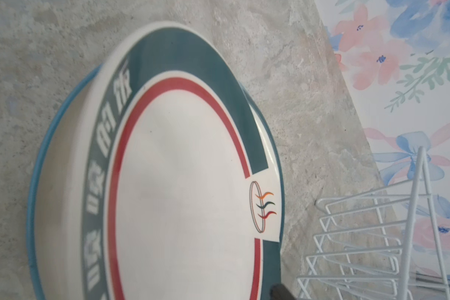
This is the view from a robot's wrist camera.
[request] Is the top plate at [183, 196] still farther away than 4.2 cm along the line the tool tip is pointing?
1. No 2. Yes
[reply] 2. Yes
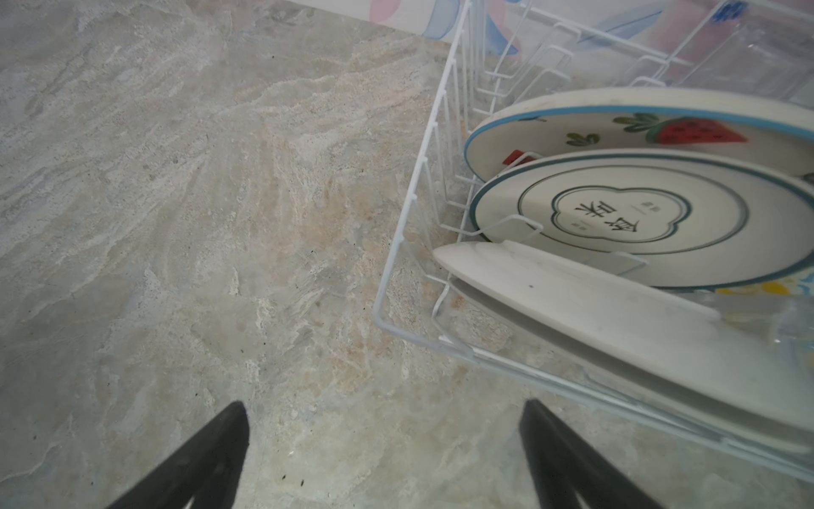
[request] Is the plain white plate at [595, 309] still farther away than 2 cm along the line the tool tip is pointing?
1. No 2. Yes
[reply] 2. Yes
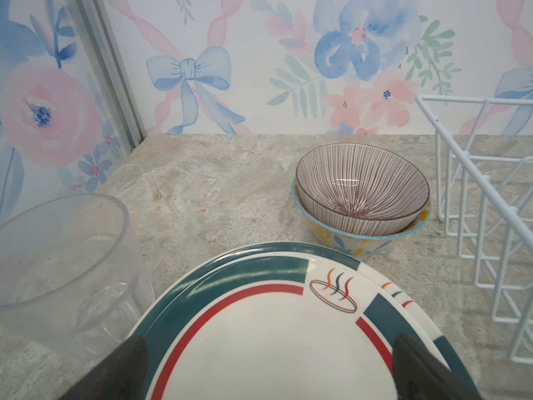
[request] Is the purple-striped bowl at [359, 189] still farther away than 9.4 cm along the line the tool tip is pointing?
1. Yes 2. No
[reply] 1. Yes
